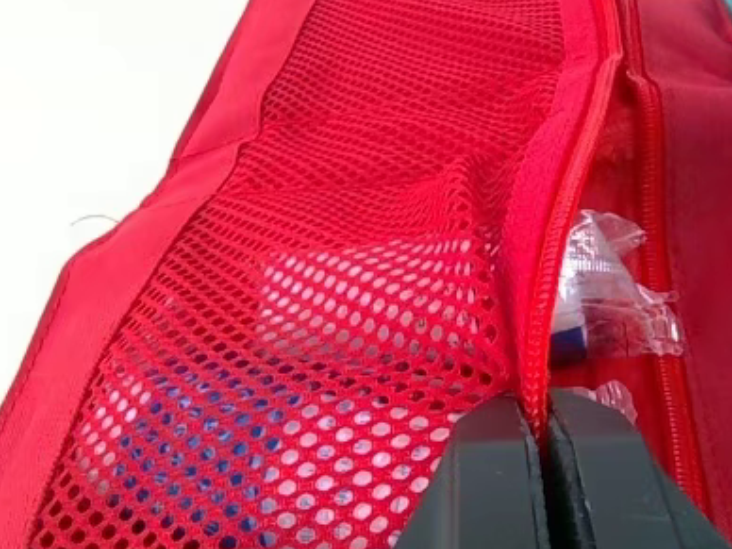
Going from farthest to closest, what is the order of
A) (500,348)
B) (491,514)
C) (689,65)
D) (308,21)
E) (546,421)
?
(308,21), (689,65), (500,348), (546,421), (491,514)

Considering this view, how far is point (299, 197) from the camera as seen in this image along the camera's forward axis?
0.176 meters

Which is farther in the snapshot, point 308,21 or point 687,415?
point 308,21

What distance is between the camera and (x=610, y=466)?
67mm

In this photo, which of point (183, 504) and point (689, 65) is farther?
point (689, 65)

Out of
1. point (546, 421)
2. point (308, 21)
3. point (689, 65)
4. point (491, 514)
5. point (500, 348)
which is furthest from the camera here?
point (308, 21)

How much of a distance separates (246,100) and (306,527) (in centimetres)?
14.9

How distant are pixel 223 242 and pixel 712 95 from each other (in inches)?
4.67

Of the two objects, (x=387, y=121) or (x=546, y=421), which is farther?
(x=387, y=121)

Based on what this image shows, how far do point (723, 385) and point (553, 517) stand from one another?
7.5 centimetres

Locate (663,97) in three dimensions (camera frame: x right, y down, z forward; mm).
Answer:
(69, -41, 169)

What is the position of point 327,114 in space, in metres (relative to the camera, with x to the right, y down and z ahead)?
(-0.009, -0.042, 0.203)

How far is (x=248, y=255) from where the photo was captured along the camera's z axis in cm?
15.6

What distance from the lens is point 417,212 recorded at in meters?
0.156

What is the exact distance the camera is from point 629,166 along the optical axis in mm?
162

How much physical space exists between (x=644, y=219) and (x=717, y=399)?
4.4 centimetres

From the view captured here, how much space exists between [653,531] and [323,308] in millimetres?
81

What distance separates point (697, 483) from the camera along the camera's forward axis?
0.113m

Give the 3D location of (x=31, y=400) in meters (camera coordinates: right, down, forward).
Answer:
(-0.068, 0.026, 0.159)

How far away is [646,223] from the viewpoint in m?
0.154

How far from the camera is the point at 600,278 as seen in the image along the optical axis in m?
0.133

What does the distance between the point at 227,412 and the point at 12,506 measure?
0.042 metres

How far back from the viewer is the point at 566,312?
0.128 metres
